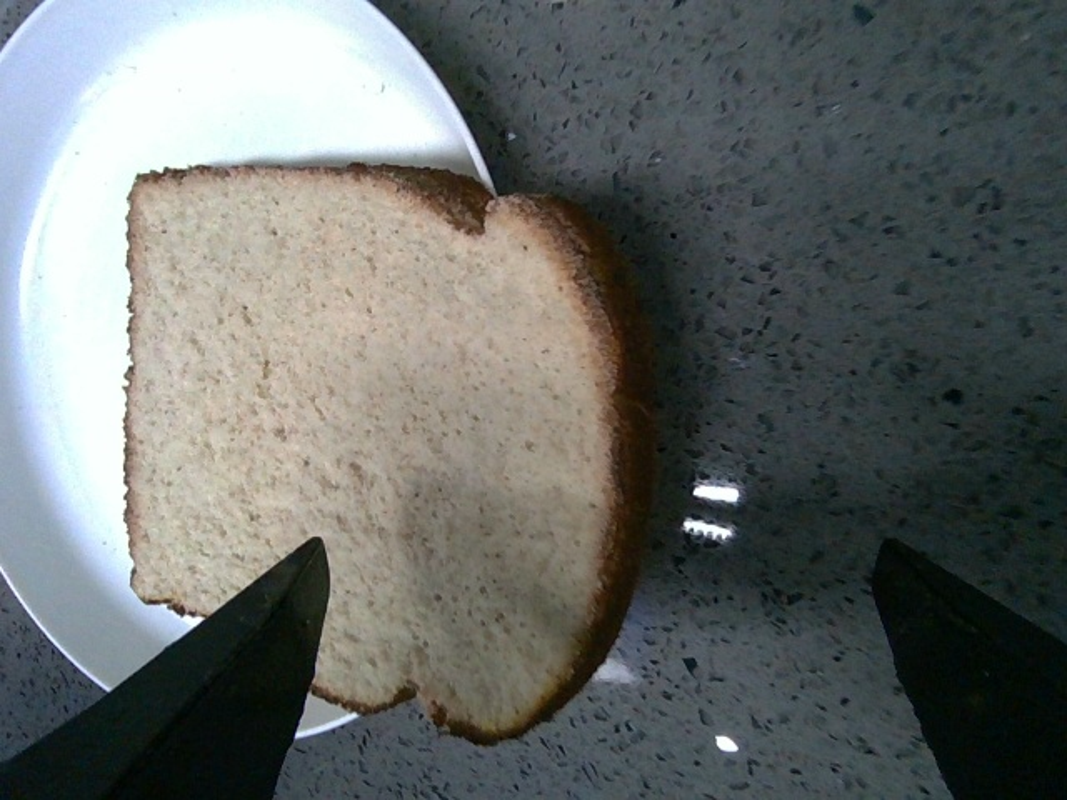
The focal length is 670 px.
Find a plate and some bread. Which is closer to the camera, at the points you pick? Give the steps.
Plate: at (117, 90), depth: about 16.7 cm
Bread: at (390, 359), depth: about 12.1 cm
Comparison: 12.1 < 16.7
Closer: bread
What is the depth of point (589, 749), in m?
0.145
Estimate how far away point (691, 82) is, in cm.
12.2
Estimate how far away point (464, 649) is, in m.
0.112
